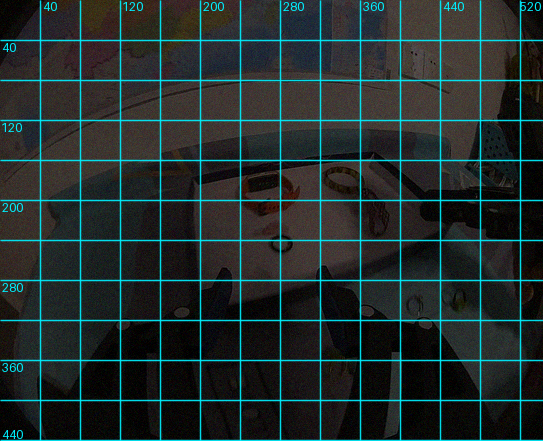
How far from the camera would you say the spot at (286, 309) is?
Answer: Roughly 162 millimeters from the viewpoint.
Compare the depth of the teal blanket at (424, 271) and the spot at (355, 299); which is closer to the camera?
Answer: The spot at (355, 299) sits closer.
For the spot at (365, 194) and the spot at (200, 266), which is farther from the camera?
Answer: The spot at (365, 194) lies farther out.
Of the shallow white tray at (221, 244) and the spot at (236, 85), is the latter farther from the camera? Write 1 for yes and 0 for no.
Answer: 1
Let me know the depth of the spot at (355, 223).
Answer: Roughly 233 millimeters.
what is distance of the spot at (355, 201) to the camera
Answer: It's about 249 millimeters away.
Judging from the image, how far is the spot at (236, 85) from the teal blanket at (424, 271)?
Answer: Approximately 357 millimeters.
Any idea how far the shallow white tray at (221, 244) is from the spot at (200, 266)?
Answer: That's roughly 33 millimeters.
